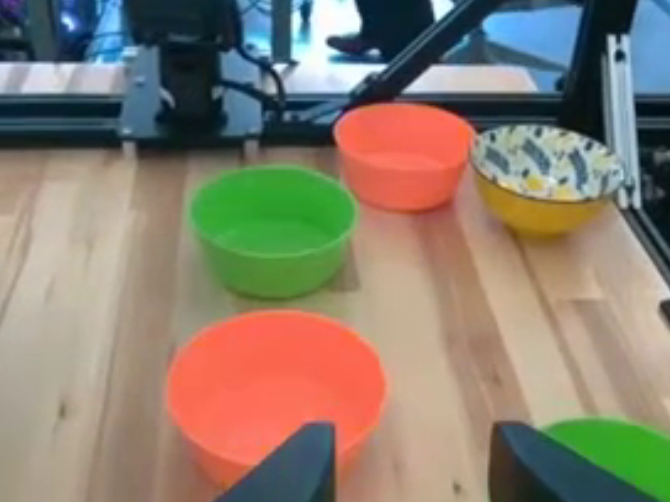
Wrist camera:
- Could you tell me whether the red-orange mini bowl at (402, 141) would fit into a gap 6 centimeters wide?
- no
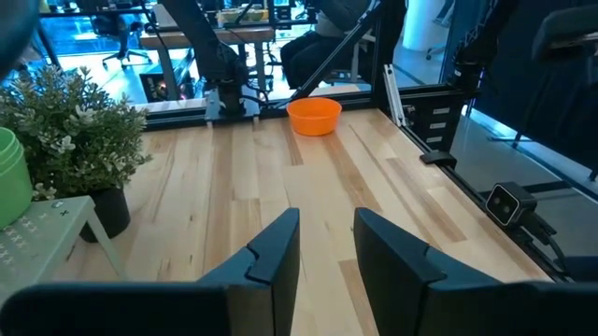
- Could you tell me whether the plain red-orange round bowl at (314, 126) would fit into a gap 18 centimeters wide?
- yes
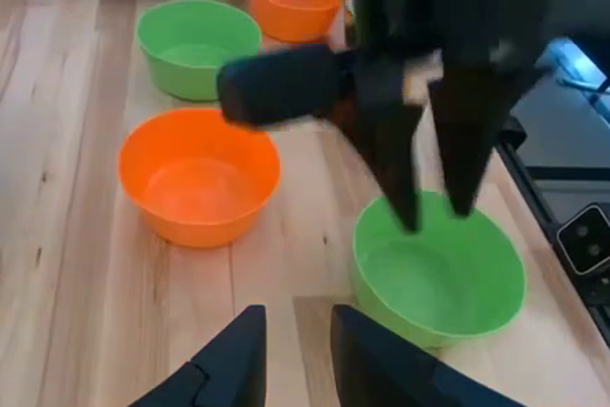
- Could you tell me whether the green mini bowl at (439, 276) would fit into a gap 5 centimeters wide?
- no
